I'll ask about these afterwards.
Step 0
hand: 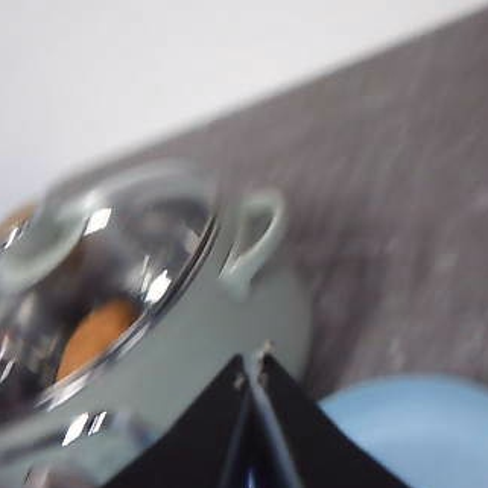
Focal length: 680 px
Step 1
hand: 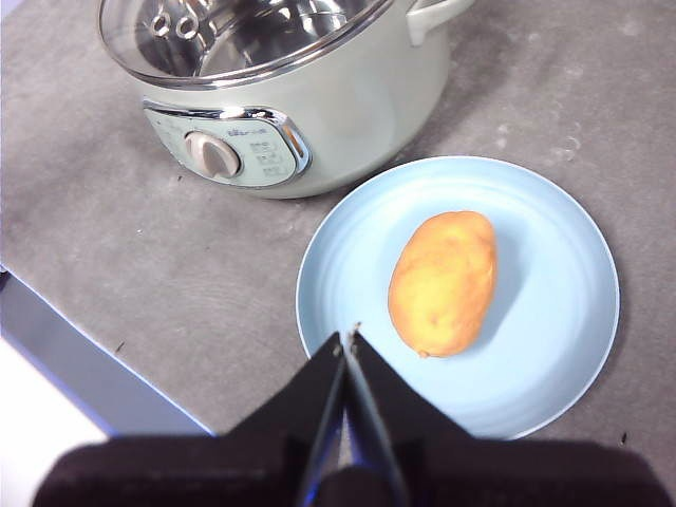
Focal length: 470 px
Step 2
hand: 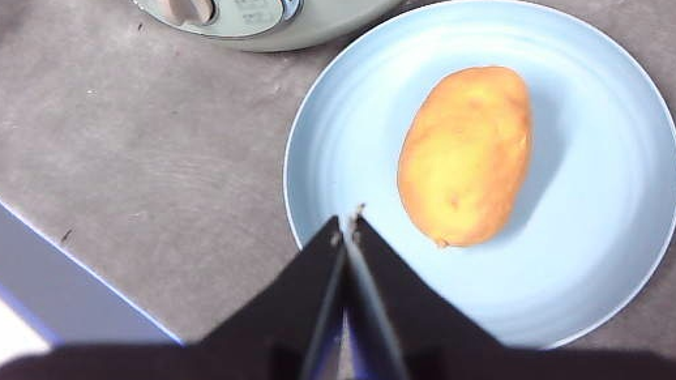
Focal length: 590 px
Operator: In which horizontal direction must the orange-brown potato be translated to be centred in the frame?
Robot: Left
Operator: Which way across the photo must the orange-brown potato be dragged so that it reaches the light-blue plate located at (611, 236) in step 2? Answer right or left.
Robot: Right
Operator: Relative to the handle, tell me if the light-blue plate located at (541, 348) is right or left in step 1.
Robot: Right
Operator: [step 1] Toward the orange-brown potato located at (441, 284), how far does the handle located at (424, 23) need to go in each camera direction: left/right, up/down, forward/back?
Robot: 6 mm to the right; 159 mm down; 26 mm back
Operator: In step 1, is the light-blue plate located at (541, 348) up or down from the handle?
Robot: Down
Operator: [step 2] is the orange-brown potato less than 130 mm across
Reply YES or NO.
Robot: YES
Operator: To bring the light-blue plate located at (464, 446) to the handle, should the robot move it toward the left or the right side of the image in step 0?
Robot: Left
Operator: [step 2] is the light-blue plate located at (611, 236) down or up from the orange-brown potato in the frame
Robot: Down
